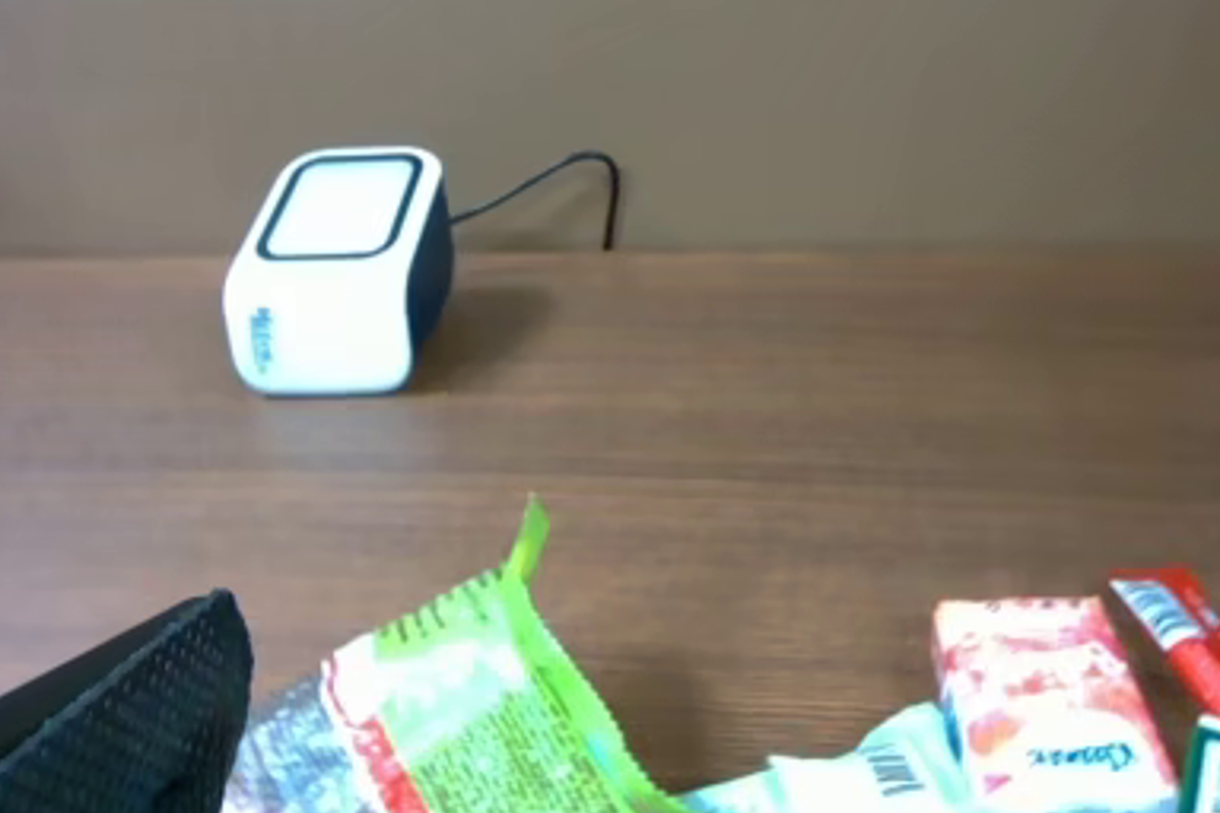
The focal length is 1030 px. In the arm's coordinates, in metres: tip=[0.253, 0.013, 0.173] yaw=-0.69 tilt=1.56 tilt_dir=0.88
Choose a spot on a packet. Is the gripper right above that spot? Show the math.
Packet: at (1053, 732)
Where the gripper would land: below the picture
Offset right in the picture ~ 0.073 m
Offset up in the picture ~ 0.117 m
Picture right, in the arm's axes = (cos(yaw), sin(yaw)) = (cos(-0.69), sin(-0.69)) = (0.771, -0.637)
Picture up, in the arm's axes = (-sin(yaw), cos(yaw)) = (0.637, 0.771)
Move = offset right * picture right + offset up * picture up = 0.073 * (0.771, -0.637) + 0.117 * (0.637, 0.771) = (0.131, 0.044) m
Target = tip + move = (0.253, 0.013) + (0.131, 0.044) = (0.384, 0.057) m
Length of the move = sqrt(0.131**2 + 0.044**2) = 0.138 m
Lined up (within 0.02 m)? 0.138 >= 0.02, so no
